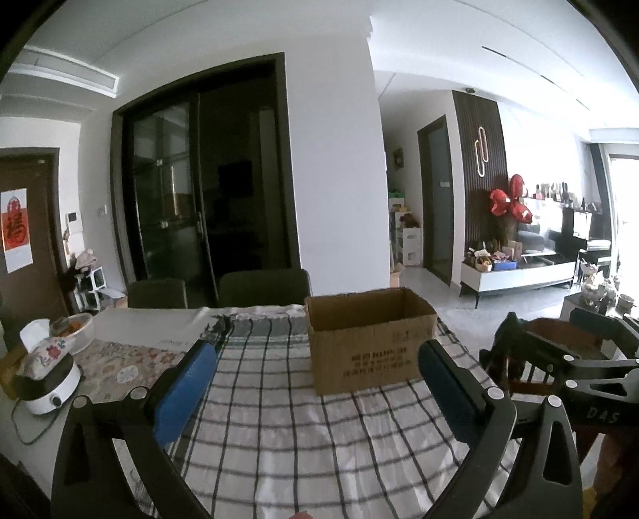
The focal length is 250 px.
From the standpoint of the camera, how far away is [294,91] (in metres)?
1.321

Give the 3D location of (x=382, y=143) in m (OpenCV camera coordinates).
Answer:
(0.398, -0.743, 1.415)

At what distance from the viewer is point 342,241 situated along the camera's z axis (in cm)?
156.0

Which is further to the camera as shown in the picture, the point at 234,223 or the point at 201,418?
the point at 234,223

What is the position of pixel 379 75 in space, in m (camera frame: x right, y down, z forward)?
(0.586, -1.802, 1.850)

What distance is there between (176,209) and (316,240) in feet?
3.574

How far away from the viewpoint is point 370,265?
159.9cm

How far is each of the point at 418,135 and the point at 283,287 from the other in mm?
3301

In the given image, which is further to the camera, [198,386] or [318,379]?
[318,379]

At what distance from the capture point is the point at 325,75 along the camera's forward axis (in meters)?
1.292

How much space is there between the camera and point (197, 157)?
1.519 meters

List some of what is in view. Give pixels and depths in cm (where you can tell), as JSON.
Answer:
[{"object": "bowl", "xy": [75, 326]}, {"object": "open brown cardboard box", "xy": [368, 344], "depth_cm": 38.7}, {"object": "checked tablecloth", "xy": [304, 432], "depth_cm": 32.8}, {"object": "white appliance", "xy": [47, 384]}]

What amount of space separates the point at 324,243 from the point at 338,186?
373mm

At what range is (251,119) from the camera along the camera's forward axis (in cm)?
152.6

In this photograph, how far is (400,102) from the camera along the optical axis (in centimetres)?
251.2

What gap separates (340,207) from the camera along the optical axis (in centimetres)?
150.8

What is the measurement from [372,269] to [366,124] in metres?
0.957

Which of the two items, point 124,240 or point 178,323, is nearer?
point 178,323
